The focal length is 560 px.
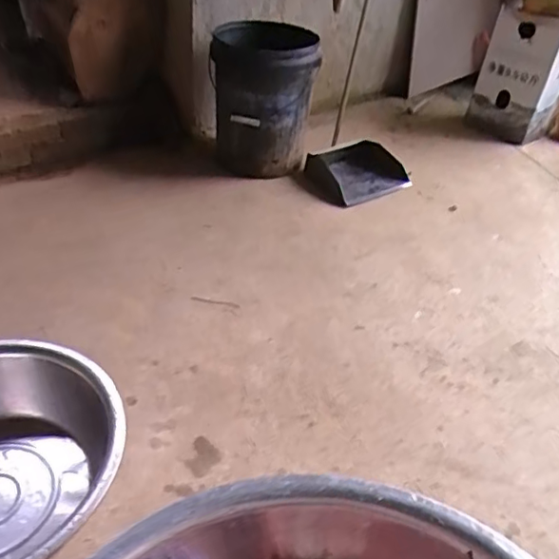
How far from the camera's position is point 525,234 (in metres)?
1.657

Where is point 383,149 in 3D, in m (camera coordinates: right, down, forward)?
(0.367, -0.458, 1.983)

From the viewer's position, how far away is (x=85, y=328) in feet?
3.792

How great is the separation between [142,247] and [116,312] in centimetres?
24.6

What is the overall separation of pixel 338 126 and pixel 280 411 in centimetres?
135.5

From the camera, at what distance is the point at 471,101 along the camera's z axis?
249.3 centimetres

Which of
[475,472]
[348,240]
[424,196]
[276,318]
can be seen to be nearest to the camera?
[475,472]

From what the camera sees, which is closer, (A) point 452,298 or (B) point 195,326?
(B) point 195,326

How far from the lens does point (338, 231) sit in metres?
1.561

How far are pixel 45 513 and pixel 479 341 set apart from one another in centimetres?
90.7

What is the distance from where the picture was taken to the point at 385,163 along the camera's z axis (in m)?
1.930

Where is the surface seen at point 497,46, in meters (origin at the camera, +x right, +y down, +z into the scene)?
(0.925, -0.989, 2.384)

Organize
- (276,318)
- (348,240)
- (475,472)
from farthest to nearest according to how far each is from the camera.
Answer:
1. (348,240)
2. (276,318)
3. (475,472)

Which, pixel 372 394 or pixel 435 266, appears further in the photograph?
pixel 435 266

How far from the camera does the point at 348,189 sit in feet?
5.927

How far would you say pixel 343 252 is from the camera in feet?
4.822

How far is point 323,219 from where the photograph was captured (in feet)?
5.316

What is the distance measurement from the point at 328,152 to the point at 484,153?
2.299ft

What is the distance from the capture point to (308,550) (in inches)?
28.76

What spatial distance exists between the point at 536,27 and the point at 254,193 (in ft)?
4.786

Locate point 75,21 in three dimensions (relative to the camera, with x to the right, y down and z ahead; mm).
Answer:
(-731, -925, 2016)

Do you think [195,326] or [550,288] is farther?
[550,288]

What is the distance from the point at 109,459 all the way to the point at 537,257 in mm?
1247
